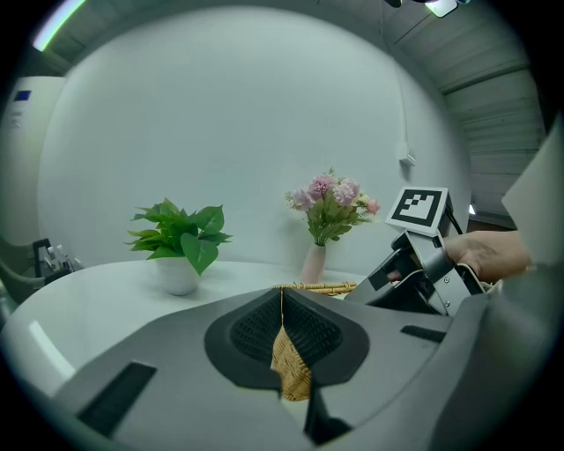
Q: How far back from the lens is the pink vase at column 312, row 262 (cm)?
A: around 35.3 cm
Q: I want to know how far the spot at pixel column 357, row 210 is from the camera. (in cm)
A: around 33.8 cm
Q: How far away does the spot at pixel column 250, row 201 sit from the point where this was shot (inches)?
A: around 16.4 in
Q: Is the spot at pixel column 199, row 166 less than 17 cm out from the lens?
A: no
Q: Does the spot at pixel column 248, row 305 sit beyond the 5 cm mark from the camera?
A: yes
